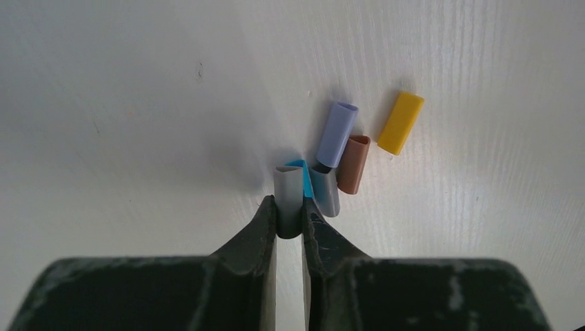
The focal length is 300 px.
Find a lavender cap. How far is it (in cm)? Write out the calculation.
Location: (336, 133)
Opposite edges: (326, 165), (346, 104)
Size in pixels = √((346 − 326)² + (165 − 104)²) = 64 px
Physical size ≈ 3.1 cm
Depth = focal length × physical size ÷ size in pixels = 300 × 3.1 ÷ 64 = 14.5 cm
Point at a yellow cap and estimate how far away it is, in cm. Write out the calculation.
Location: (400, 123)
Opposite edges: (386, 150), (413, 93)
Size in pixels = √((413 − 386)² + (150 − 93)²) = 63 px
Physical size ≈ 3.1 cm
Depth = focal length × physical size ÷ size in pixels = 300 × 3.1 ÷ 63 = 14.8 cm
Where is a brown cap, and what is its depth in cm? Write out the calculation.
Location: (353, 164)
Opposite edges: (344, 192), (359, 135)
Size in pixels = √((359 − 344)² + (192 − 135)²) = 59 px
Physical size ≈ 3.1 cm
Depth = focal length × physical size ÷ size in pixels = 300 × 3.1 ÷ 59 = 15.8 cm
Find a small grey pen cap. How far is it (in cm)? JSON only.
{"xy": [288, 181], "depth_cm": 12.1}
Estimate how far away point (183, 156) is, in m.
0.133
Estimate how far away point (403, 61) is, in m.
0.139
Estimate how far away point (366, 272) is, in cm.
3.4
